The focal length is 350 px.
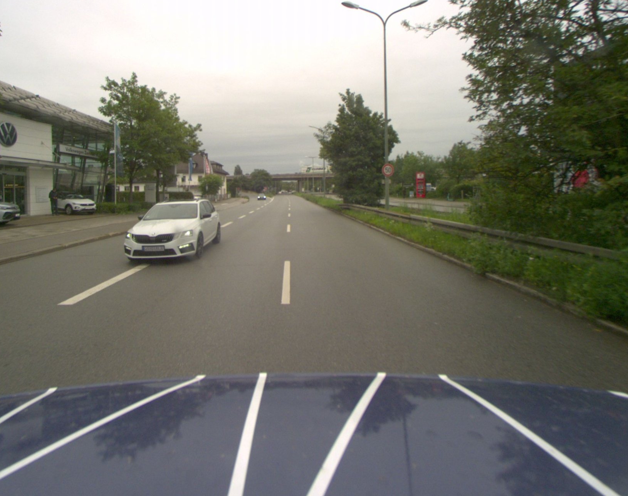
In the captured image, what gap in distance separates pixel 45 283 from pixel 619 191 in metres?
9.23

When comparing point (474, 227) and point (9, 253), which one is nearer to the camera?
point (474, 227)

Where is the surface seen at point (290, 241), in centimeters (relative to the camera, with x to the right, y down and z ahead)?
(-86, -23, 1177)

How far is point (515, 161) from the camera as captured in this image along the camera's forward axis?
17.1 feet

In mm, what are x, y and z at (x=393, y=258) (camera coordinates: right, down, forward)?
(1818, 208, 8810)

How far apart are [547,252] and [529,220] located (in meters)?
1.11

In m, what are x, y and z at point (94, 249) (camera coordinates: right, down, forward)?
(-7.36, 0.10, 10.91)

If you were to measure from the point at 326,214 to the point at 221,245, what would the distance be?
1285 centimetres

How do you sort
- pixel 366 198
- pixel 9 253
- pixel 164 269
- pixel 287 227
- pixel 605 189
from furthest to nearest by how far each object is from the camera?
pixel 366 198 → pixel 287 227 → pixel 9 253 → pixel 164 269 → pixel 605 189

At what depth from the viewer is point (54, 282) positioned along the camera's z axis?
671 centimetres

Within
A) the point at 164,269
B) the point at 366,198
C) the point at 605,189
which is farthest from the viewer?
the point at 366,198

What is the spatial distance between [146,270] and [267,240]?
16.5 feet

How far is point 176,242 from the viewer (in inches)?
307

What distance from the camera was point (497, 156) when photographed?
6.35 metres

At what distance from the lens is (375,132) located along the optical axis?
72.6ft

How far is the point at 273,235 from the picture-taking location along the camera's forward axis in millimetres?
13527

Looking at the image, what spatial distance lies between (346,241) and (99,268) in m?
7.21

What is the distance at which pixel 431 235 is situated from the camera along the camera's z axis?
8864 mm

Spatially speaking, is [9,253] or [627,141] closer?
[627,141]

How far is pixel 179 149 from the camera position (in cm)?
3144

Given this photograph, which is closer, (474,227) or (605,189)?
(605,189)

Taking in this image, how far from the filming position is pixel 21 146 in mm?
18267

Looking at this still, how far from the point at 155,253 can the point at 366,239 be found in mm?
6902
